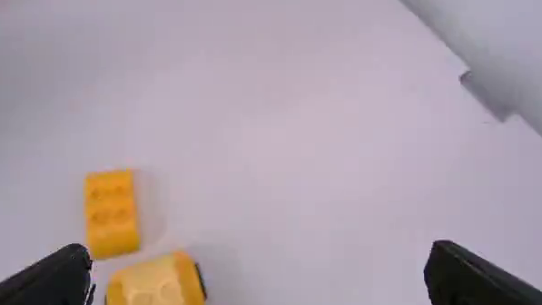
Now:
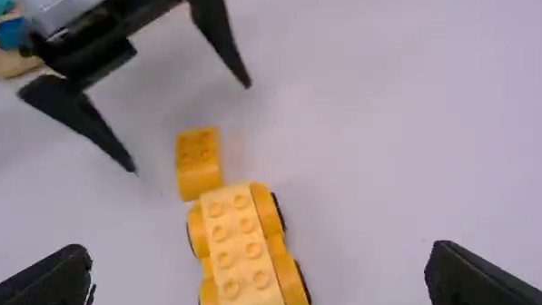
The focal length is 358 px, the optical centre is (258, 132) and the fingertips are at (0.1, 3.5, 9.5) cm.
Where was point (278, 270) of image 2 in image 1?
out of view
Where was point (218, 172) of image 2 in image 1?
[135, 232]
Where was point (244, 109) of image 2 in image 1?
[157, 140]
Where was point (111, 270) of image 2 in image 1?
out of view
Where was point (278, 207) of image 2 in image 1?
[201, 281]
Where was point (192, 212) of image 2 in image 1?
[111, 286]
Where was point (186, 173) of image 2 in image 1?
[99, 230]
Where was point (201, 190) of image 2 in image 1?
[115, 250]
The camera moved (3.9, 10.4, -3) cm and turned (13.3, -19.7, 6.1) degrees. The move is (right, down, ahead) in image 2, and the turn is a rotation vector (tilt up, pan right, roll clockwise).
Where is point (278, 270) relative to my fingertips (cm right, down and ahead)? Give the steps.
In image 1: out of view, so can't triangulate
Depth by eye ≈ 19.0 cm
Right of the camera = (x - centre x) × depth / focal length = (278 - 258) × 19.0 / 358 = 1.1 cm
Down from the camera = (y - centre y) × depth / focal length = (270 - 132) × 19.0 / 358 = 7.3 cm
From the fingertips = (right, down, depth) - fingertips = (1.1, 7.3, 19.0) - (0.1, 3.5, 9.5) = (1.0, 3.8, 9.5) cm
Would the fingertips close on that exact spot? no
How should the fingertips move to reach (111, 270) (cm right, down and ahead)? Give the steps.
In image 1: out of view, so can't triangulate
Depth by eye ≈ 24.2 cm
Right of the camera = (x - centre x) × depth / focal length = (111 - 258) × 24.2 / 358 = -9.9 cm
Down from the camera = (y - centre y) × depth / focal length = (270 - 132) × 24.2 / 358 = 9.3 cm
From the fingertips = (right, down, depth) - fingertips = (-9.9, 9.3, 24.2) - (0.1, 3.5, 9.5) = (-10.0, 5.8, 14.7) cm
Would the fingertips close on that exact spot? no
